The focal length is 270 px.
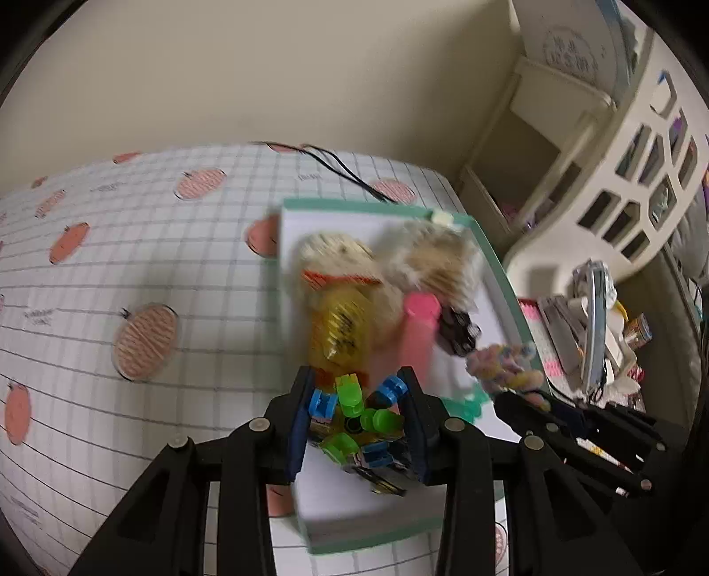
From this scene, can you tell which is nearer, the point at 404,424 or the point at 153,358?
the point at 404,424

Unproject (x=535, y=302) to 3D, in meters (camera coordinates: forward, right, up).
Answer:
(0.318, 0.254, 0.003)

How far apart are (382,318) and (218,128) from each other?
44.7 cm

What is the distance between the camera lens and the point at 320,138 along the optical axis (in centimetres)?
42.1

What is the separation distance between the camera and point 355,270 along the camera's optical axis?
0.632 ft

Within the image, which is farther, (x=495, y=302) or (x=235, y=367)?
(x=495, y=302)

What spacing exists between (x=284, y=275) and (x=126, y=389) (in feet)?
0.555

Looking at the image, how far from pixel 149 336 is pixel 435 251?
24.4 cm

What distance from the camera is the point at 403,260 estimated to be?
8.51 inches

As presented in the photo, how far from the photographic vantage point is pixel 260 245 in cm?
24.9

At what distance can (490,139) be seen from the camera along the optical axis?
0.408 meters

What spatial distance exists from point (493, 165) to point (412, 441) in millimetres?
574

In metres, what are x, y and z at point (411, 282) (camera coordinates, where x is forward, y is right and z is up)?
(0.214, 0.047, 0.018)

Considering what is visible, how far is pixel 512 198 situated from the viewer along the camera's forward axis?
1.734 ft

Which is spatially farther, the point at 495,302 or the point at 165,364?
the point at 495,302

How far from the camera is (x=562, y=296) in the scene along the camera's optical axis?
311mm

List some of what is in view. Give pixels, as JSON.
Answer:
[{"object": "block toy", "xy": [354, 419]}]

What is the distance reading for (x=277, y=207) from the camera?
11.15 inches
